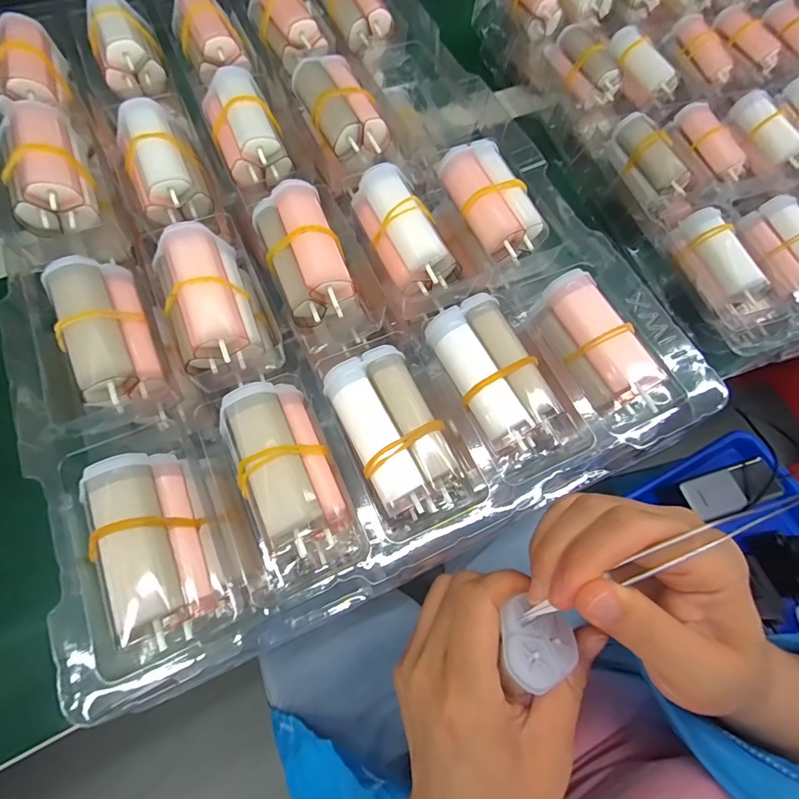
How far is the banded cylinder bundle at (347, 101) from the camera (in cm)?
25.0
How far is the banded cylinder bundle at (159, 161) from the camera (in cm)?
23.4
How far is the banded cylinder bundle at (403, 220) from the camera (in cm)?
22.0
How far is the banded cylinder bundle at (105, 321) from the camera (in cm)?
19.4
